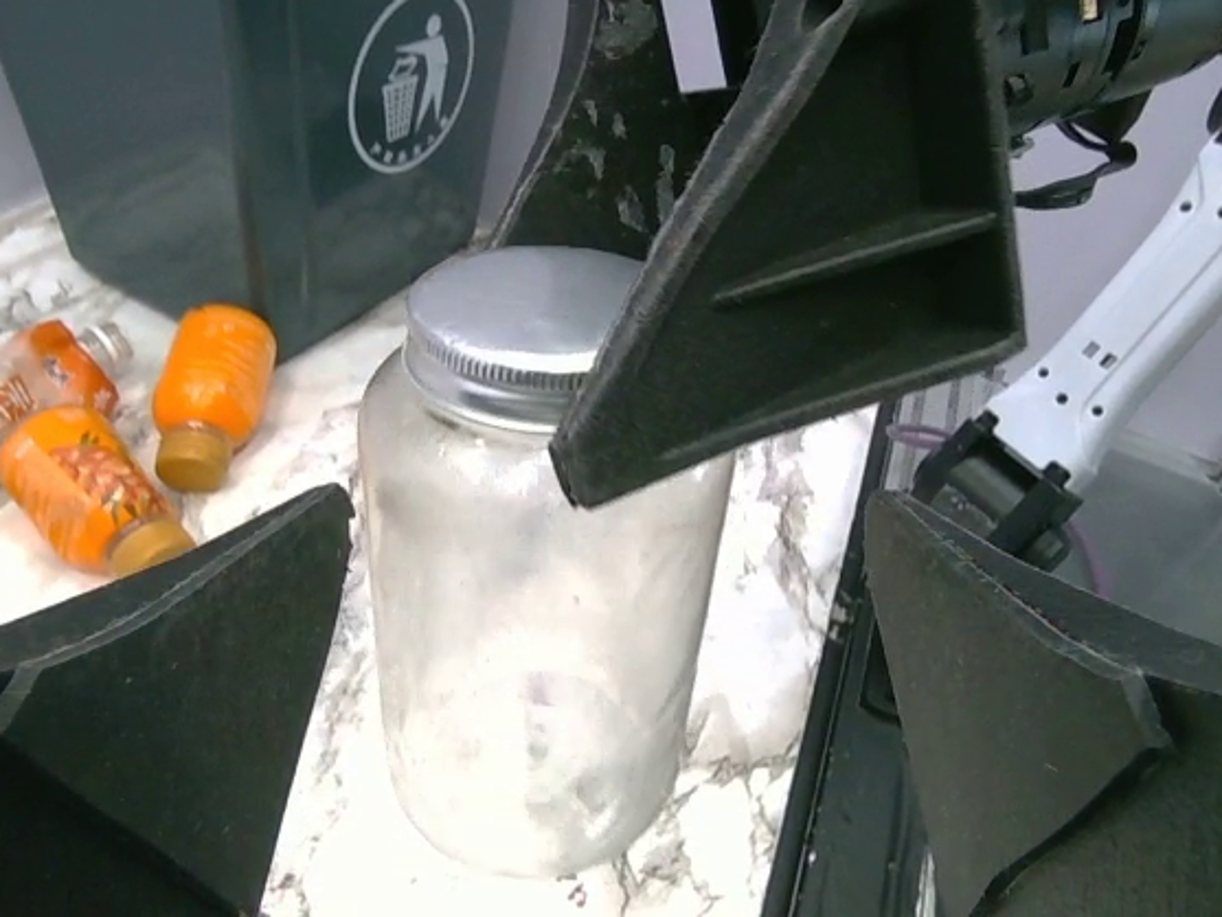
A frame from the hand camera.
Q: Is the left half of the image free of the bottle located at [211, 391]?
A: no
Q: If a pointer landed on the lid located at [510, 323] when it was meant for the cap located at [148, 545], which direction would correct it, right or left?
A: left
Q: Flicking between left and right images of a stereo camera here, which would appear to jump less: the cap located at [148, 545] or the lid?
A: the cap
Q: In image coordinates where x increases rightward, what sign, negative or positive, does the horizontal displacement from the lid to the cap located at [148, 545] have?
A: negative
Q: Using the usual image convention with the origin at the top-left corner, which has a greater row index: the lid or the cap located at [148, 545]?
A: the cap
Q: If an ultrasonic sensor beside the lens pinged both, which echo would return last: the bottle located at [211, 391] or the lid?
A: the bottle
